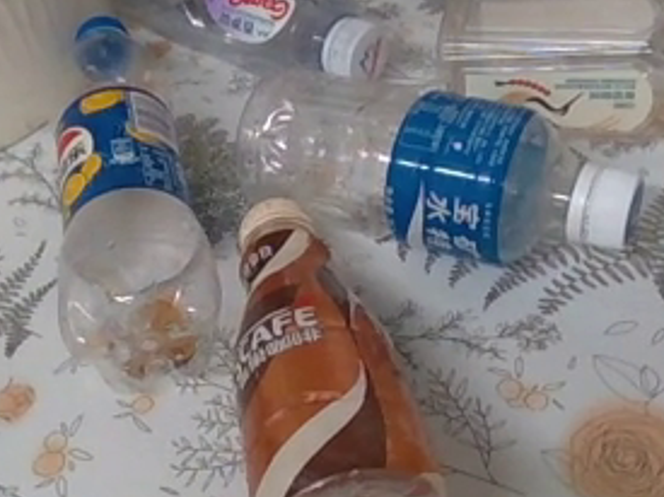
Range to the point at (373,54)? -> The camera is separated from the point at (373,54) by 467 mm.
Of the crushed blue-and-yellow-labelled bottle and the point at (539,39), which lies nearer to the camera? If something is missing from the image, reply 'skip'. -> Comparing the crushed blue-and-yellow-labelled bottle and the point at (539,39), the smaller distance from the camera belongs to the crushed blue-and-yellow-labelled bottle.
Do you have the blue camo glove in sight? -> no
Where in the image do you see a brown bottle, and how far from the camera (in mm)? If something is missing from the image, reply 'skip'. -> (322,425), 276 mm
